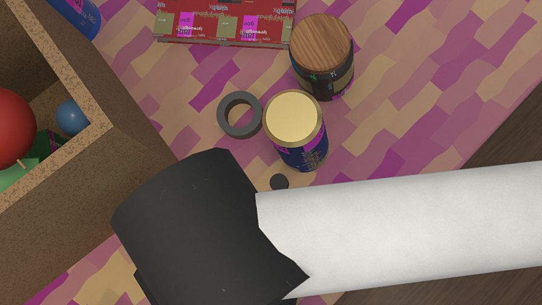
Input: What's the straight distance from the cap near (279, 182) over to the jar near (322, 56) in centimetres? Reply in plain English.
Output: Around 15 centimeters.
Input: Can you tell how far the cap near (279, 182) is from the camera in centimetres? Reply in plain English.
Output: About 67 centimeters.
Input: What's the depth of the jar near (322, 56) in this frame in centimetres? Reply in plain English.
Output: Roughly 59 centimeters.
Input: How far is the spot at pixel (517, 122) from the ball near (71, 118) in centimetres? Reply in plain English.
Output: roughly 109 centimeters
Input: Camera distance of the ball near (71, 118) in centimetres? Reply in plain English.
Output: Roughly 68 centimeters from the viewpoint.
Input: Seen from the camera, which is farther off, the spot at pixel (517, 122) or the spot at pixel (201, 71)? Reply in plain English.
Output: My answer is the spot at pixel (517, 122).
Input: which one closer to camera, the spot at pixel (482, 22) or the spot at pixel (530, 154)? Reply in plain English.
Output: It's the spot at pixel (482, 22).
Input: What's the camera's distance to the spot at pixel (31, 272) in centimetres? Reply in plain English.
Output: Depth: 63 centimeters.
